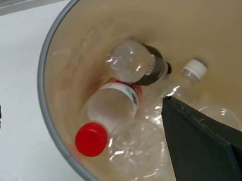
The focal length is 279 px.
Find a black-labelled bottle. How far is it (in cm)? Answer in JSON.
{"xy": [135, 62], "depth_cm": 37.1}
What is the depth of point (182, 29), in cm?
37.3
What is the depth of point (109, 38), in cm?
37.5
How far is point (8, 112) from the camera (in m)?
0.52
